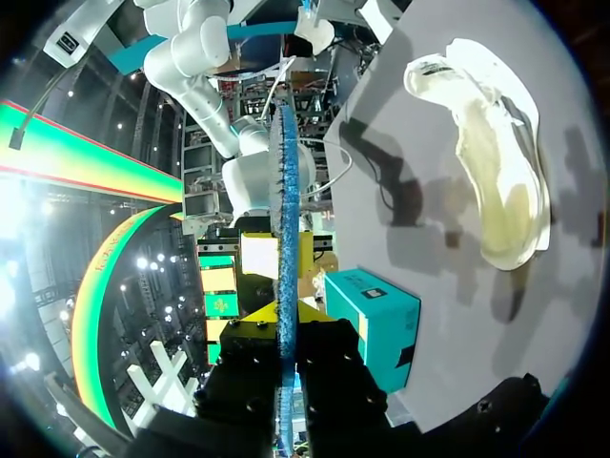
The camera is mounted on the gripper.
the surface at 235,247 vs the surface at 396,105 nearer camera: The surface at 235,247
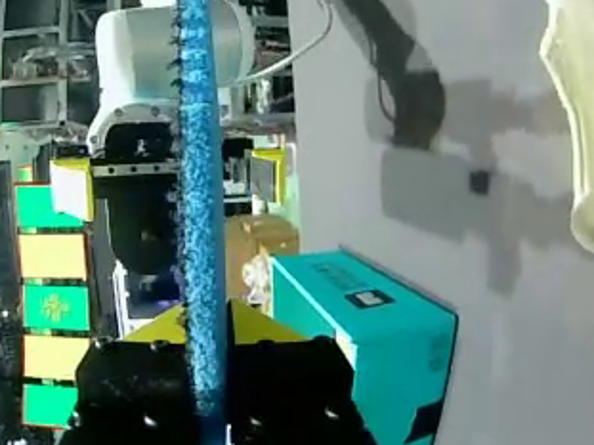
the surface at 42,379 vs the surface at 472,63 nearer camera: The surface at 472,63
